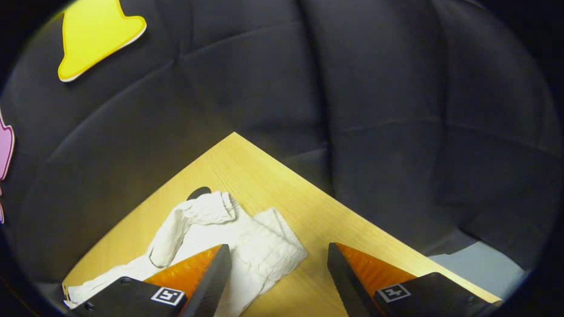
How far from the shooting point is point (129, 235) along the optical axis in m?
0.279

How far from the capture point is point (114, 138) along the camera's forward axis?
238 mm

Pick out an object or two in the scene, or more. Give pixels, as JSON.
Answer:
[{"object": "trousers", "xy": [222, 239]}]

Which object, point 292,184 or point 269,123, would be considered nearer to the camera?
point 292,184

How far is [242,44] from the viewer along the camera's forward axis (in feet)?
0.999

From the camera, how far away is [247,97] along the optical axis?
1.270 ft

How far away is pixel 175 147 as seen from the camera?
339 millimetres

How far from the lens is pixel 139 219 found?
0.304m

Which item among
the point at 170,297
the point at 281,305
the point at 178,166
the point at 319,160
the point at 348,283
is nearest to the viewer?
the point at 170,297

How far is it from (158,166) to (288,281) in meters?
0.336

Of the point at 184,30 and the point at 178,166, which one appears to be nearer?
the point at 184,30

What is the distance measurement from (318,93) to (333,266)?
391mm

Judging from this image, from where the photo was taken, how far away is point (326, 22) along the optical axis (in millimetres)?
279

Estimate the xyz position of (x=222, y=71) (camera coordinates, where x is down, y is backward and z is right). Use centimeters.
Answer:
(-18.6, -31.7, -10.9)

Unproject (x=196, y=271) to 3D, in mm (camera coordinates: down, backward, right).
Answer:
(84, -97, -55)

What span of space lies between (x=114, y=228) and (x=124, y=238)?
0.090 metres

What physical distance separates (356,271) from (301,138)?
40.3 centimetres

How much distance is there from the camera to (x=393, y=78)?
314 millimetres
